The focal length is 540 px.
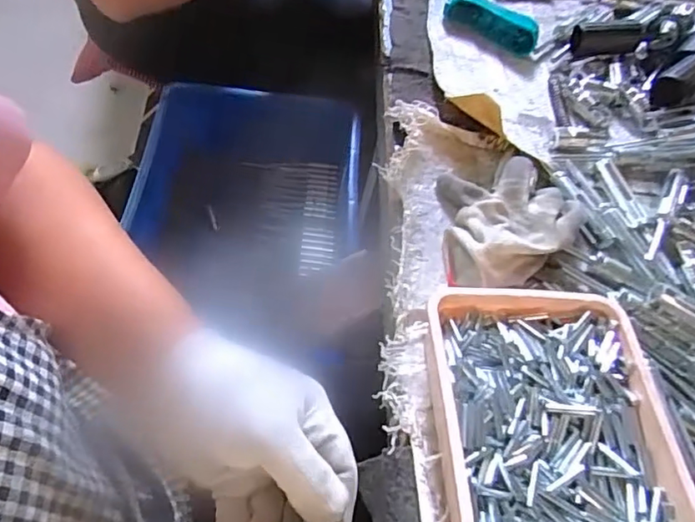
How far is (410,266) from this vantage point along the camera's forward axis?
1.457ft

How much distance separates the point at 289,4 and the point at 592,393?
74.5 cm

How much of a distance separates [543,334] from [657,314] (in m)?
0.10

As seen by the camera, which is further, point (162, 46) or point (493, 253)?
point (162, 46)

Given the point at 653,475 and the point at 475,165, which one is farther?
the point at 475,165

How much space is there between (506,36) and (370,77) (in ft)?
0.96

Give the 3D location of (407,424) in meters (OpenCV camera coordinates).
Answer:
(0.038, 0.109, 0.374)

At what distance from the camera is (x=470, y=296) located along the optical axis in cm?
40.0

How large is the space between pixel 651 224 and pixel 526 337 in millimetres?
188

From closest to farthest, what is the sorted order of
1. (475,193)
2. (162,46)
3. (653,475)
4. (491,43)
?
(653,475), (475,193), (491,43), (162,46)

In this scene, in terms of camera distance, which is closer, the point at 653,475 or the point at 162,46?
the point at 653,475

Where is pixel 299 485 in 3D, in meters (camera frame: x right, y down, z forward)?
(-0.023, 0.104, 0.253)

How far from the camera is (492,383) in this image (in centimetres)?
37.9

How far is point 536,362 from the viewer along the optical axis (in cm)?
39.0

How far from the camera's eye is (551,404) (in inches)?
14.88

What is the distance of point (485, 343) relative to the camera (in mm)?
394

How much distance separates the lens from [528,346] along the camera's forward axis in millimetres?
396

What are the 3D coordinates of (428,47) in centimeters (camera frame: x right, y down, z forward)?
(8.8, -24.1, 62.5)

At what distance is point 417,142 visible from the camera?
50.8 cm

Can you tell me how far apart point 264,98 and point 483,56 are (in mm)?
332

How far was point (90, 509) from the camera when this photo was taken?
0.805 ft

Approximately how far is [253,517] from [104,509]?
2.93 inches

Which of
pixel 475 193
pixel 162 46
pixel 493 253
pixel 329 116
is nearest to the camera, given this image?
pixel 493 253
